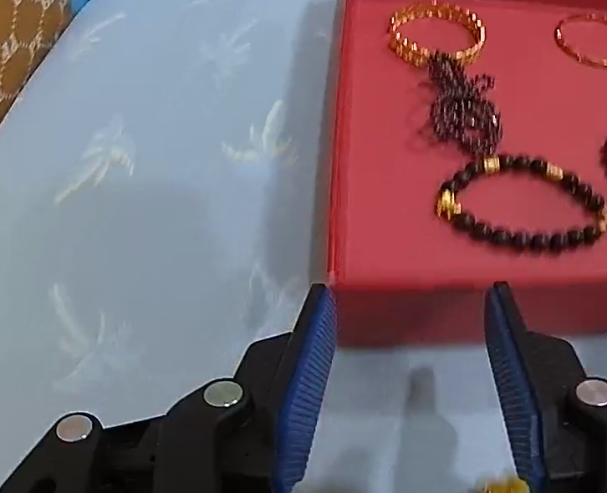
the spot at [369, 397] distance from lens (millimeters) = 169
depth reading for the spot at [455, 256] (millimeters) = 193
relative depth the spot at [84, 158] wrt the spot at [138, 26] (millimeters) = -64
